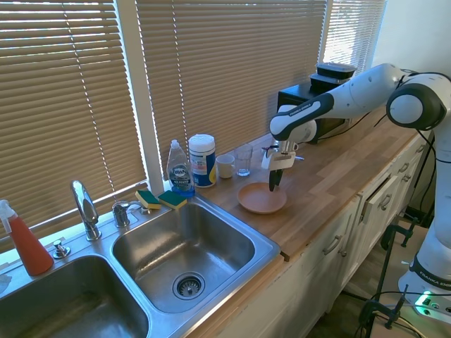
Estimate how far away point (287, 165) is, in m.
1.175
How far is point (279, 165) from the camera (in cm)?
112.3
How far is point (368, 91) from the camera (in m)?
0.754
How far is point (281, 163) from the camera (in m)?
1.131
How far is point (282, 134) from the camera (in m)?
0.955
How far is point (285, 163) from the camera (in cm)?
115.7
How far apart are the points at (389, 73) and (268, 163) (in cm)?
48.3
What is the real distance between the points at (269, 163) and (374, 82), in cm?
44.4
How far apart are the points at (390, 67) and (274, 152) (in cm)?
46.5
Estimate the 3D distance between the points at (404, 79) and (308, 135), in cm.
34.6
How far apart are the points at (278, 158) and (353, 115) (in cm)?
33.9
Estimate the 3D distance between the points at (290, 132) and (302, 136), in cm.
7.0
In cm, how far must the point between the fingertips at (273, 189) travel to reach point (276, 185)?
2.3
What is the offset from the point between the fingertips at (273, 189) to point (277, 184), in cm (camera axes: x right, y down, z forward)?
2.0, -2.4, -0.3
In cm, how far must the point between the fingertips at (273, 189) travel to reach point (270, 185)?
3.2
